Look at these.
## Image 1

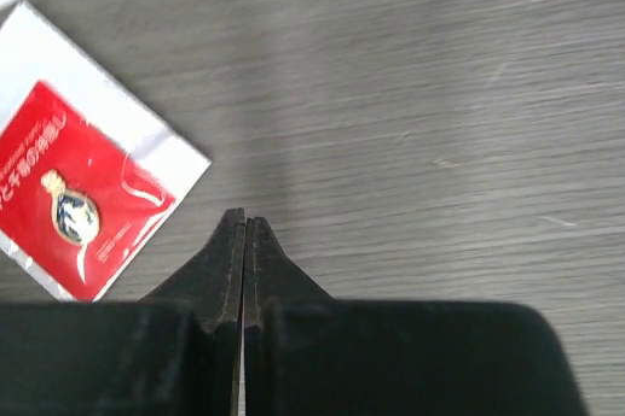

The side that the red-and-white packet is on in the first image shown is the left.
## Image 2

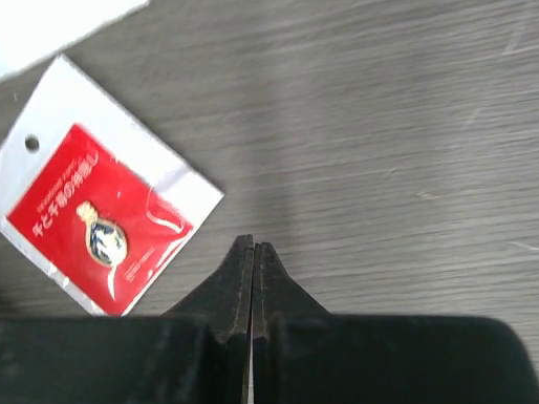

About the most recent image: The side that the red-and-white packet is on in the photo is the left.
